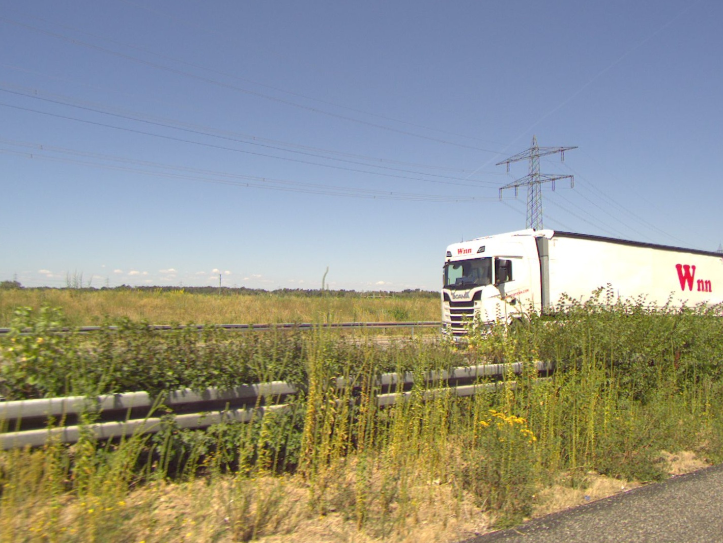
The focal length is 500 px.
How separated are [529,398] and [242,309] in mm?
22598

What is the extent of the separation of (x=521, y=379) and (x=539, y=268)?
548 inches

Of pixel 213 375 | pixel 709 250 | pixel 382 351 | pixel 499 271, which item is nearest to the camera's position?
pixel 213 375

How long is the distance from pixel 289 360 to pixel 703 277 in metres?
26.7

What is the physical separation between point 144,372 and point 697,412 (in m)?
5.75

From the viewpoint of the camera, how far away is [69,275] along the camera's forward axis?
78.5ft

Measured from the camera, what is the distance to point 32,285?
2373cm

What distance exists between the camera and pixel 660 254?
2273cm

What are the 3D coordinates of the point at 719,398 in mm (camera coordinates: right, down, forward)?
(4322, 1480, 6241)

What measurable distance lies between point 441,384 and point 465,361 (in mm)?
751

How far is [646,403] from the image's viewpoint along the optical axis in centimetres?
589

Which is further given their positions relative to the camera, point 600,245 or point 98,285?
point 98,285

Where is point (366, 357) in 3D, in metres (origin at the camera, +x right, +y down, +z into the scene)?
(0.04, 0.73, 4.40)

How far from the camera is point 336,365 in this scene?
4253mm

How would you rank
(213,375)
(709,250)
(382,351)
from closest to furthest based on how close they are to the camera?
(213,375) < (382,351) < (709,250)

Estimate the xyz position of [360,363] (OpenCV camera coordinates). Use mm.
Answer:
(-12, 774, 4359)

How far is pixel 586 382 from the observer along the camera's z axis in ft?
15.4

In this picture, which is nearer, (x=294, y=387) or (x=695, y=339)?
(x=294, y=387)

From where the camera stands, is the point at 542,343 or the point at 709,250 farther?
the point at 709,250

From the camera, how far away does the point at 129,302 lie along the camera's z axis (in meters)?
24.2

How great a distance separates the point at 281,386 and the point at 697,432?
4.05m

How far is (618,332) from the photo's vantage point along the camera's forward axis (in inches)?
245

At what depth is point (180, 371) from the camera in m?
3.66
